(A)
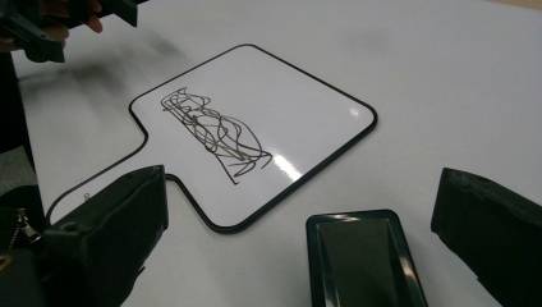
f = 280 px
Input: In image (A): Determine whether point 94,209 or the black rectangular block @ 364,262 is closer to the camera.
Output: point 94,209
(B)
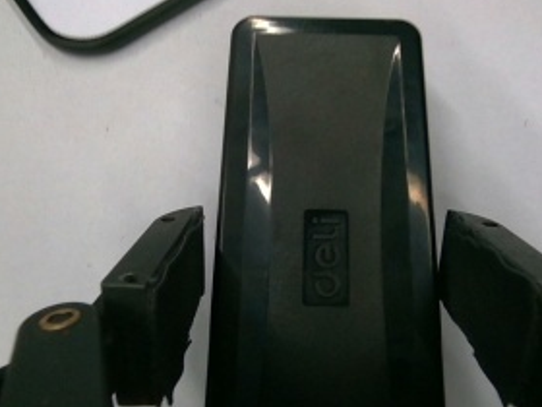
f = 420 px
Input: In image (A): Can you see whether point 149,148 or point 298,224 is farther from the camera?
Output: point 149,148
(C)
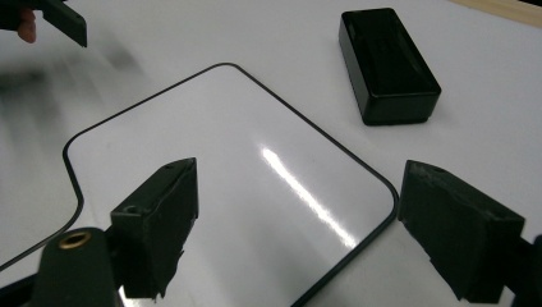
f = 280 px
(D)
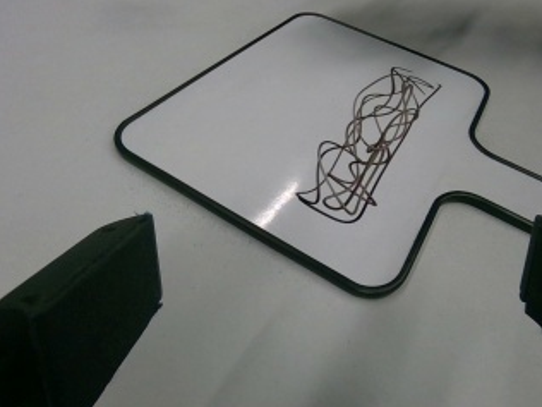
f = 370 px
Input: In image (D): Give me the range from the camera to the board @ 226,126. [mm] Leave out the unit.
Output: 209
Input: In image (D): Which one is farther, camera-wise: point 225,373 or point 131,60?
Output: point 131,60
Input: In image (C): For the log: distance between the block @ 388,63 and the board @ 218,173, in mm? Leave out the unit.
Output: 149
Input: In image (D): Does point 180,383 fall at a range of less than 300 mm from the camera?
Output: yes
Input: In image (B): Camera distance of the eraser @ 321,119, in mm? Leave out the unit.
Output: 87
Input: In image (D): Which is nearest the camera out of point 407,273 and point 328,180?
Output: point 407,273
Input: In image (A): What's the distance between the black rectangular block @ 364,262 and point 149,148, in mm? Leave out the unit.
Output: 196
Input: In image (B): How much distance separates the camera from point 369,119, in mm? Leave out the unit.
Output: 87
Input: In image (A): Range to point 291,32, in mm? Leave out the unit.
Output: 351
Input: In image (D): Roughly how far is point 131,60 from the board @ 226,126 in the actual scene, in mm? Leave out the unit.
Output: 91
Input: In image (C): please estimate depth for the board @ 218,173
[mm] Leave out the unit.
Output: 189
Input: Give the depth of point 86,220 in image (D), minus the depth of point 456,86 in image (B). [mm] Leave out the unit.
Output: 39
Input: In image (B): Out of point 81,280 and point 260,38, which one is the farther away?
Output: point 81,280
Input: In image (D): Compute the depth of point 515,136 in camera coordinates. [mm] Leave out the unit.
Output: 223
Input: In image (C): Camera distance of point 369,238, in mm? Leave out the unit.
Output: 153
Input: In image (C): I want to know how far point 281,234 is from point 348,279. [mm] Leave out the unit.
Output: 42
